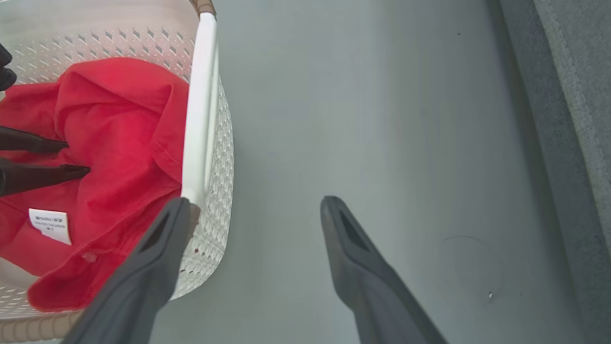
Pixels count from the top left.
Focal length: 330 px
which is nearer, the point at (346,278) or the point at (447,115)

the point at (346,278)

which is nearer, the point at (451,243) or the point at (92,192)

the point at (92,192)

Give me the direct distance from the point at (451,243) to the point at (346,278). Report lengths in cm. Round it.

about 23cm

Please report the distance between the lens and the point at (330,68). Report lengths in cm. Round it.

about 35cm

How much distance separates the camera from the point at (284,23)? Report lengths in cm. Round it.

about 38cm

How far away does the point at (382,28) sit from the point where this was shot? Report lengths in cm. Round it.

about 36cm

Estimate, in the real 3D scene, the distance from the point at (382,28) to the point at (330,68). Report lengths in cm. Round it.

about 7cm

